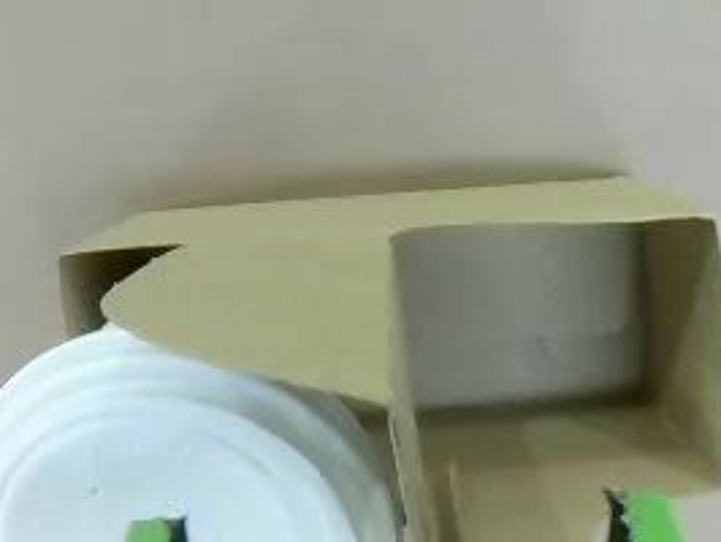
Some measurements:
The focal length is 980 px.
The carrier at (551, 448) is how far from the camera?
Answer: Approx. 31.3 centimetres.
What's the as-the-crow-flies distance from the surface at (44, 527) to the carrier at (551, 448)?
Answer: Approx. 18.8 centimetres.
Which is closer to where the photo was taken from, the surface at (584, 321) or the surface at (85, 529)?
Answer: The surface at (85, 529).
